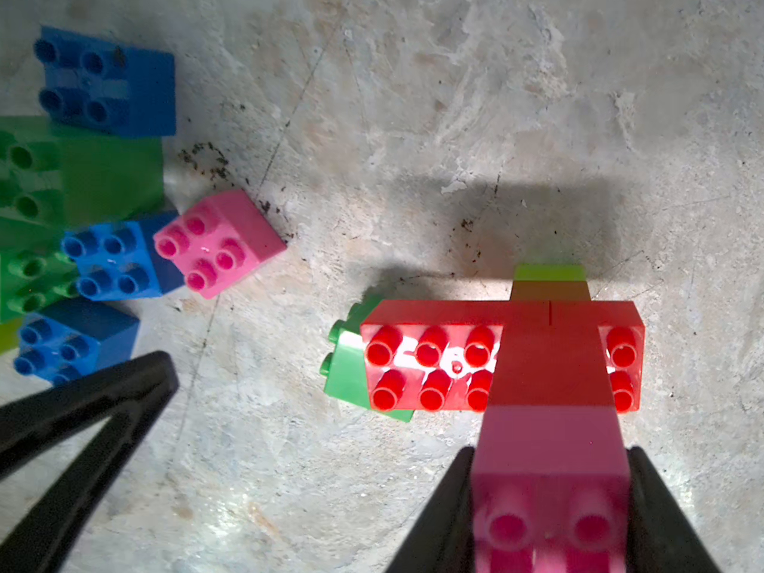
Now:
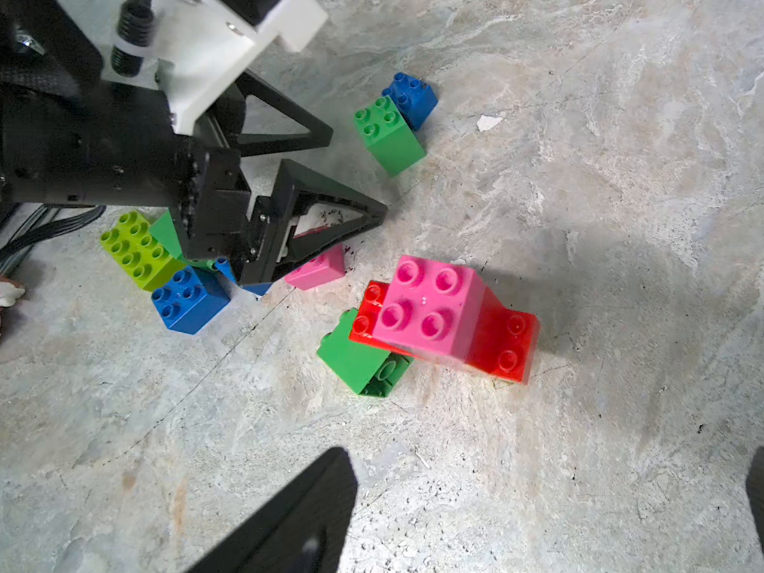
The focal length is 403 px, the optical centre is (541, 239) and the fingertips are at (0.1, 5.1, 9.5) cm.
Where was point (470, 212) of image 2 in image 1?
[441, 94]
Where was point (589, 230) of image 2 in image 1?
[651, 84]
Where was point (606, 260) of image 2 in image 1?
[684, 132]
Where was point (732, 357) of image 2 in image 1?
out of view
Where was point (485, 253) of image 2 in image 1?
[493, 163]
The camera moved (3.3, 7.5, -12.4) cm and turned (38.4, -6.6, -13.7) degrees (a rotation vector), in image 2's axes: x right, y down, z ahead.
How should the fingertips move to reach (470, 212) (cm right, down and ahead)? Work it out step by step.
In image 1: (441, 94)
Lens distortion: small
Corrected for the turn = (441, 94) rotated by (-38.4, 6.6, 13.7) degrees = (495, 359)
Shift in y = 359 − 212 = 147 px
Pixels from centre = 359 − 239 = 120 px
Depth = (focal length × move down − pixels from centre × move ahead) / shift = (403 × 7.5 − 120 × (-12.4)) / 147 = (3022.5 − (-1488)) / 147 = 4510.5 / 147 = 30.7 cm
Right of the camera = (x − centre x) × depth / focal length = (470 − 541) × 30.7 / 403 = -5.4 cm
Down from the camera = (y − centre y) × depth / focal length = (212 − 239) × 30.7 / 403 = -2.1 cm
From the fingertips = (right, down, depth) − fingertips = (-5.4, -2.1, 30.7) − (0.1, 5.1, 9.5) = (-5.5, -7.2, 21.2) cm
Would the fingertips close on that exact spot? no
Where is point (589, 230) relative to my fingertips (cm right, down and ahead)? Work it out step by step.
In image 1: (651, 84)
Lens distortion: small
Corrected for the turn = (651, 84) rotated by (-38.4, 6.6, 13.7) degrees = (705, 401)
Shift in y = 401 − 230 = 171 px
Pixels from centre = 401 − 239 = 162 px
Depth = (focal length × move down − pixels from centre × move ahead) / shift = (403 × 7.5 − 162 × (-12.4)) / 171 = (3022.5 − (-2008.8)) / 171 = 5031.3 / 171 = 29.4 cm
Right of the camera = (x − centre x) × depth / focal length = (589 − 541) × 29.4 / 403 = 3.5 cm
Down from the camera = (y − centre y) × depth / focal length = (230 − 239) × 29.4 / 403 = -0.7 cm
From the fingertips = (right, down, depth) − fingertips = (3.5, -0.7, 29.4) − (0.1, 5.1, 9.5) = (3.4, -5.8, 19.9) cm
Would the fingertips close on that exact spot? no
